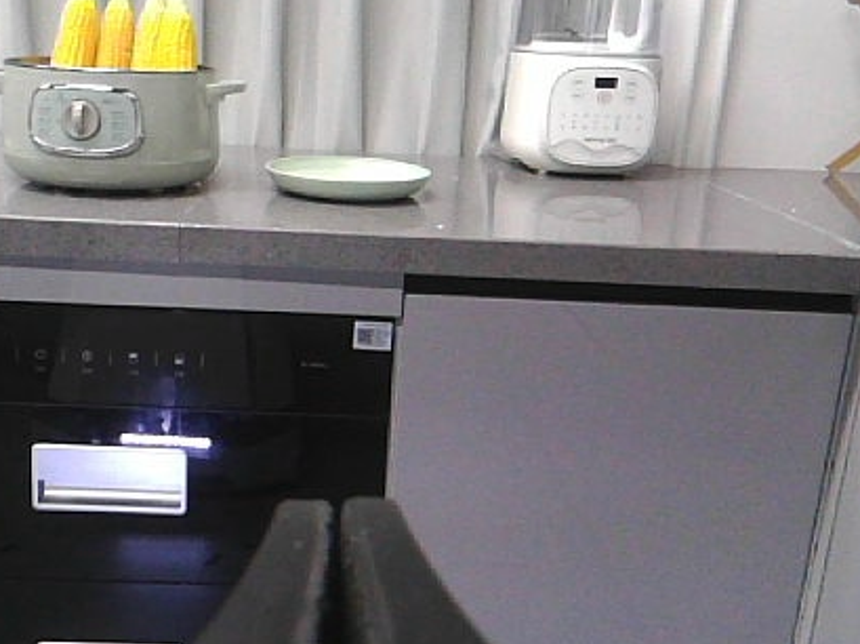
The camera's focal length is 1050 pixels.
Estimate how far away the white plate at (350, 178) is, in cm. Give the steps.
Real span ≈ 17.7 cm
Opposite edges: (274, 178), (427, 178)
Span in the image = 427 − 274 = 153 px
Depth = focal length × real span ÷ span in the image = 1050 × 17.7 ÷ 153 = 121.5 cm
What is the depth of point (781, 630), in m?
1.177
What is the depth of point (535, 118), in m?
1.443
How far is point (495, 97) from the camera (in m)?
1.618
